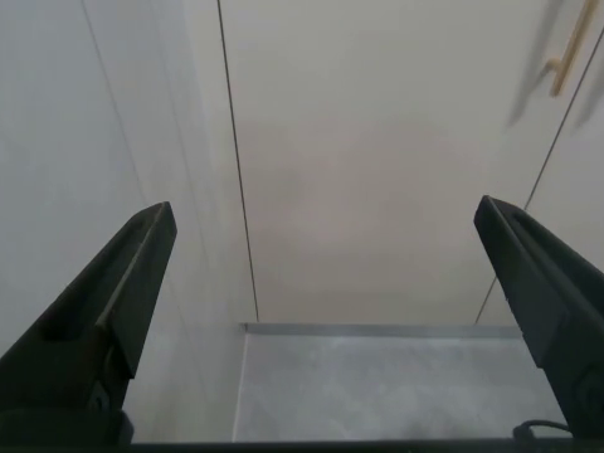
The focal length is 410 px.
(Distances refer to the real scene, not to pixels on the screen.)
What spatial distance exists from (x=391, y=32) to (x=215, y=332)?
43.5cm

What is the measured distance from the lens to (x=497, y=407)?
0.751 m

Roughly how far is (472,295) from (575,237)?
18.1 centimetres

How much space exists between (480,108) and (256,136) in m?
0.268

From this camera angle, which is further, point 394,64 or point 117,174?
point 394,64

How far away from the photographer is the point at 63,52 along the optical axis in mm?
205

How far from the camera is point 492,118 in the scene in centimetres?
49.0

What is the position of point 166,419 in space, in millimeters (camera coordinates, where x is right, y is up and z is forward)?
(-129, -184, 383)

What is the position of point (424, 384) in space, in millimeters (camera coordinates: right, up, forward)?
(236, -305, 783)

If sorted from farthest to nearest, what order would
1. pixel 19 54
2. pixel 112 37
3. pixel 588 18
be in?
1. pixel 588 18
2. pixel 112 37
3. pixel 19 54

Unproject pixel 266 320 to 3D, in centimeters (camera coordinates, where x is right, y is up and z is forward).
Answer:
(-6.6, -17.2, 74.7)

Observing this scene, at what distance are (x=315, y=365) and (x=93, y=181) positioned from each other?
2.175 feet

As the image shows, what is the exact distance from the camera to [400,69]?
1.477 ft

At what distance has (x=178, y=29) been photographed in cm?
36.5

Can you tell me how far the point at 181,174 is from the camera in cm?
39.4

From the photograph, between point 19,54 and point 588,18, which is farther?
point 588,18

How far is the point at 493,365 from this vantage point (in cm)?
81.4

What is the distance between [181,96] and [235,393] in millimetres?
551

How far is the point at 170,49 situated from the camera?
1.151 feet

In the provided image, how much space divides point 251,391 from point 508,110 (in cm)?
63.1

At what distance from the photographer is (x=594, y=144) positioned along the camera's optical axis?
1.683 feet

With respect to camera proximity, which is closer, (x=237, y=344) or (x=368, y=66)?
(x=368, y=66)

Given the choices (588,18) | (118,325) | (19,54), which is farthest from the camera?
(588,18)
